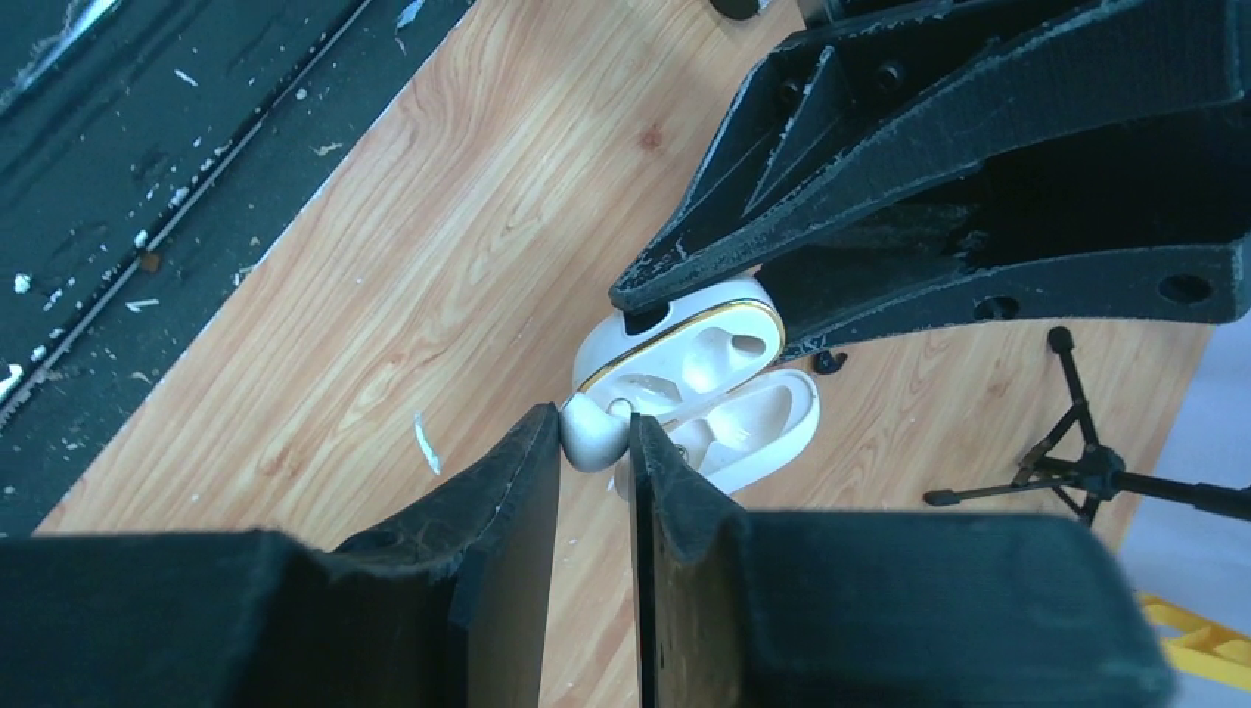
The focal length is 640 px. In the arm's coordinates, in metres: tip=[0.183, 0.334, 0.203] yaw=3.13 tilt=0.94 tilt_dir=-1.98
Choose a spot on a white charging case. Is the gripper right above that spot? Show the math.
White charging case: at (670, 372)
Spot straight below the gripper: (593, 426)
Gap right in the picture ≈ 0.014 m
Gap up in the picture ≈ 0.013 m
Picture right, in the arm's axes = (cos(yaw), sin(yaw)) = (cos(3.13), sin(3.13)) = (-1.000, 0.012)
Picture up, in the arm's axes = (-sin(yaw), cos(yaw)) = (-0.012, -1.000)
Move = gap right * picture right + gap up * picture up = 0.014 * (-1.000, 0.012) + 0.013 * (-0.012, -1.000) = (-0.014, -0.013) m
New position = tip + move = (0.183, 0.334) + (-0.014, -0.013) = (0.169, 0.321) m
Distance to move = sqrt((-0.014)^2 + (-0.013)^2) = 0.019 m
Lined up (within 0.02 m)? 0.019 < 0.02, so yes
